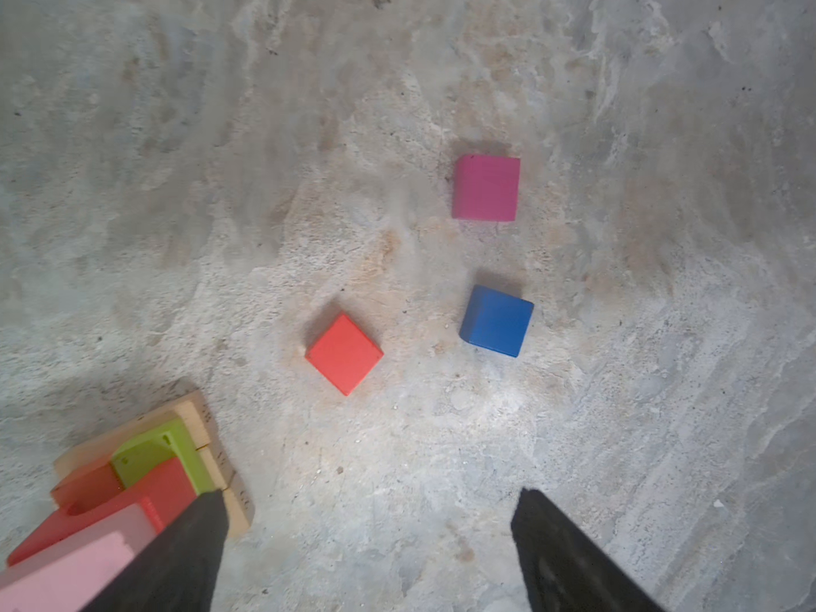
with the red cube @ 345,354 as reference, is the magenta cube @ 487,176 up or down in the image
up

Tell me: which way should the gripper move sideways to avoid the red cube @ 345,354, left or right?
right

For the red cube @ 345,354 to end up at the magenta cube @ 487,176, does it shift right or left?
right

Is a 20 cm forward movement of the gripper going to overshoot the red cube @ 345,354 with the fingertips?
yes

